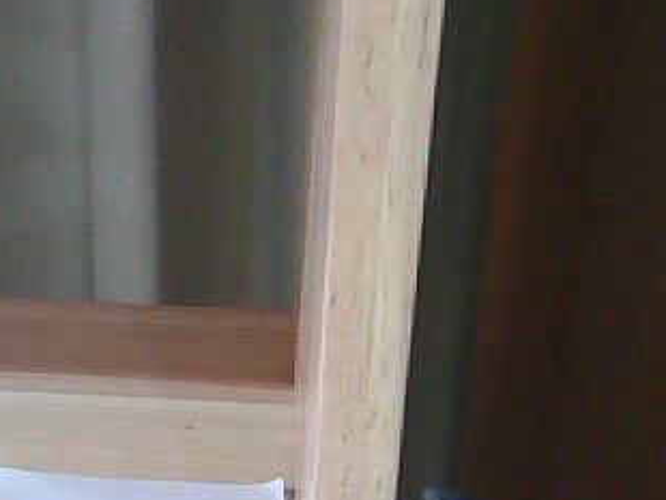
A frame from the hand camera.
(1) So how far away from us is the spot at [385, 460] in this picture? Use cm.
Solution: 21.1 cm or so.
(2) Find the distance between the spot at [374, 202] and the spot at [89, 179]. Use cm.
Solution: Somewhere around 47.3 cm.
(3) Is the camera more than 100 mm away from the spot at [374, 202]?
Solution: Yes
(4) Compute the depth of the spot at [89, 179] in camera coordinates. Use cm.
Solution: The spot at [89, 179] sits about 63.0 cm away.
